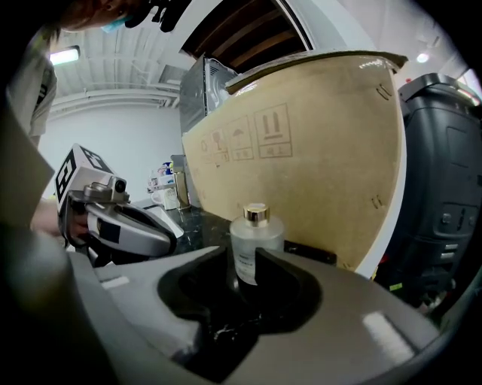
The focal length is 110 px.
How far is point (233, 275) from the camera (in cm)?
13.9
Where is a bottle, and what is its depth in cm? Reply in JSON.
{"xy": [253, 230], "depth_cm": 11.7}
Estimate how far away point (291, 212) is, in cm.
17.3
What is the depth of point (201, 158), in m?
0.297
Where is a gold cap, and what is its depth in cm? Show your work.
Location: (257, 213)
Edges: (244, 213), (269, 213)
Apparent span = 269 − 244 = 25 px
Real span ≈ 2.8 cm
Depth = focal length × real span ÷ apparent span = 110 × 2.8 ÷ 25 = 12.3 cm
